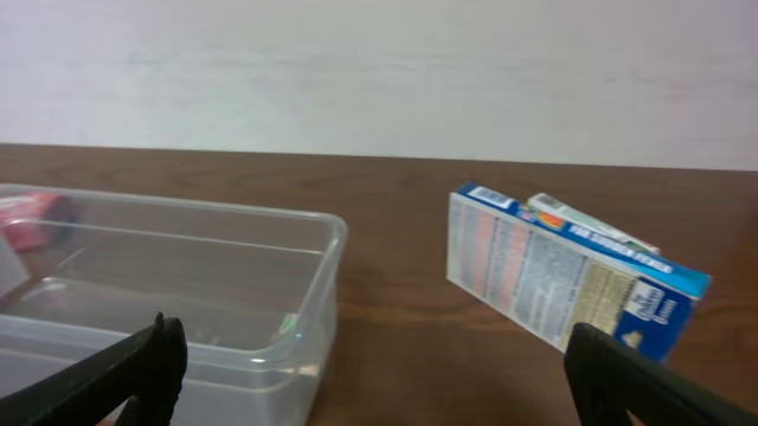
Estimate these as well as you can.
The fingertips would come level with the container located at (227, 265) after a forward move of 8 in.
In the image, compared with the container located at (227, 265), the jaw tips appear lower.
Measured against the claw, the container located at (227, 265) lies left.
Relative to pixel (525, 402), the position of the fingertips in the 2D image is higher.
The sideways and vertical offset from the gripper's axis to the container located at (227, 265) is 5 in to the left and 4 in down.
